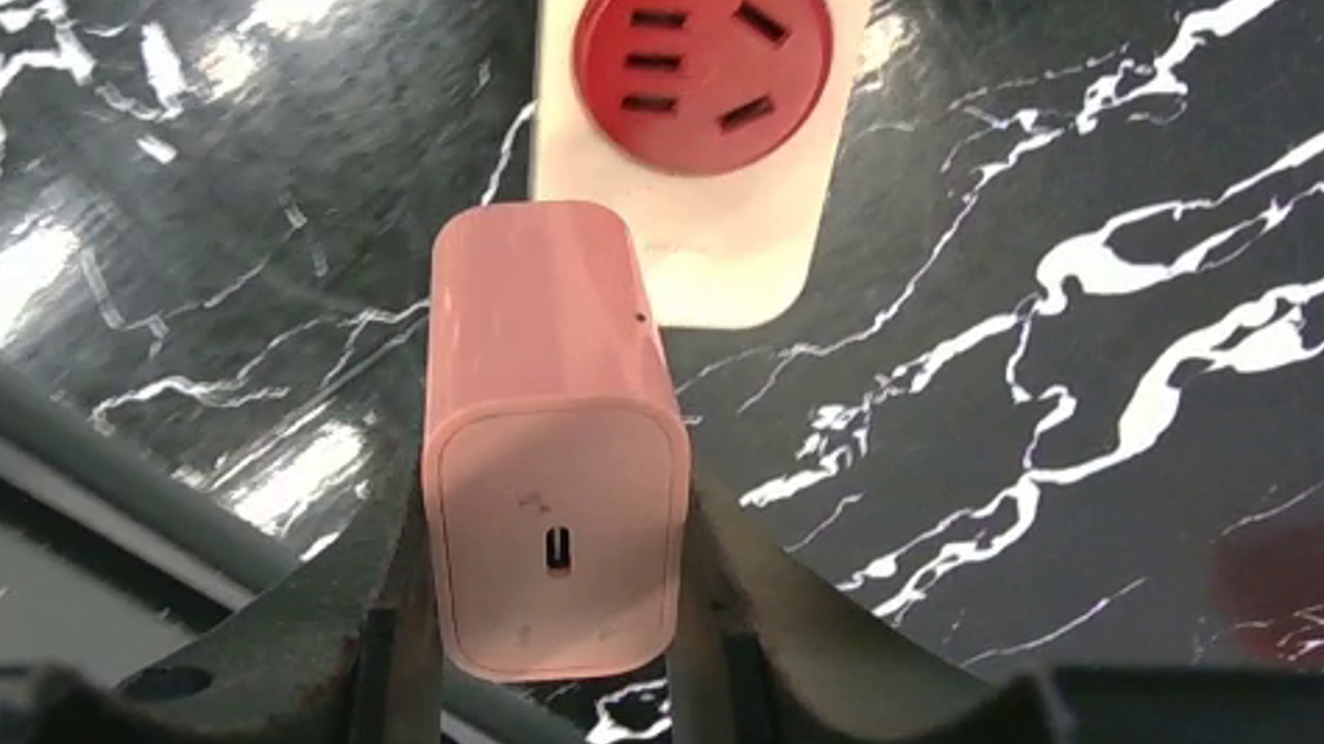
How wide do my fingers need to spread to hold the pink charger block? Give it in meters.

0.027

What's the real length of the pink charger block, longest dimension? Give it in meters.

0.059

